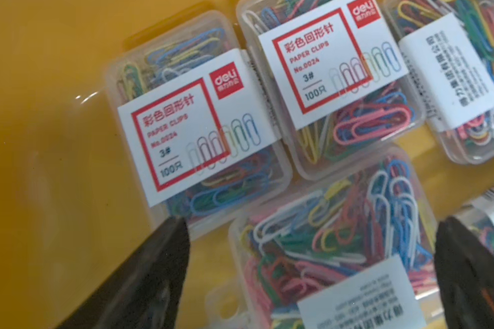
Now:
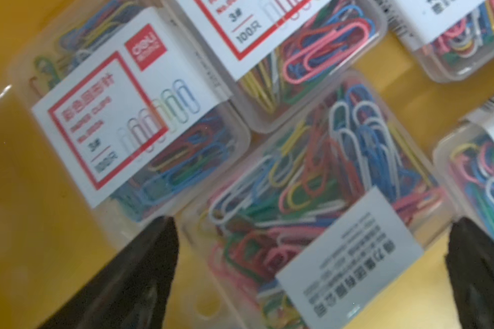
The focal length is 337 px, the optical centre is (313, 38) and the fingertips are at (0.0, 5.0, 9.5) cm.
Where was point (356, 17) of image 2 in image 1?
[401, 103]
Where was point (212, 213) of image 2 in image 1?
[256, 231]
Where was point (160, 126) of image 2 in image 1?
[224, 149]
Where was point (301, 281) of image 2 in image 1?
[317, 315]
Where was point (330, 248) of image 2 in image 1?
[348, 295]
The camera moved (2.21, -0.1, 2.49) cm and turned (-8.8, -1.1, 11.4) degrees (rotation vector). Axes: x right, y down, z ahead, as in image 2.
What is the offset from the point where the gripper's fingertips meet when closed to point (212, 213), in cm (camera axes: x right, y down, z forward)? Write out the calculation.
Match in image 1: (256, 231)
Lens distortion: small
Without the rotation = (256, 231) rotated by (8.8, 1.1, -11.4) degrees = (298, 173)
Shift in x = 298 − 212 = 86 px
Pixels from centre = 298 − 313 = -15 px
Depth = (focal length × move right − pixels from centre × move ahead) / shift = (337 × 2.21 − (-15) × 2.49) / 86 = (744.77 − (-37.35)) / 86 = 782.12 / 86 = 9.1 cm
Right of the camera ≈ -2.7 cm
Down from the camera ≈ 4.4 cm
From the fingertips = (right, down, depth) − fingertips = (-2.7, 4.4, 9.1) − (0.0, 5.0, 9.5) = (-2.7, -0.6, -0.4) cm
Between the fingers? maybe
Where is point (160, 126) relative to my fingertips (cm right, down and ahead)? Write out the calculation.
Match in image 1: (224, 149)
Lens distortion: small
Without the rotation = (224, 149) rotated by (8.8, 1.1, -11.4) degrees = (252, 108)
Shift in x = 252 − 160 = 92 px
Pixels from centre = 252 − 313 = -61 px
Depth = (focal length × move right − pixels from centre × move ahead) / shift = (337 × 2.21 − (-61) × 2.49) / 92 = (744.77 − (-151.89)) / 92 = 896.66 / 92 = 9.7 cm
Right of the camera = (x − centre x) × depth / focal length = (160 − 313) × 9.7 / 337 = -4.4 cm
Down from the camera = (y − centre y) × depth / focal length = (126 − 38) × 9.7 / 337 = 2.5 cm
From the fingertips = (right, down, depth) − fingertips = (-4.4, 2.5, 9.7) − (0.0, 5.0, 9.5) = (-4.4, -2.5, 0.2) cm
Between the fingers? no
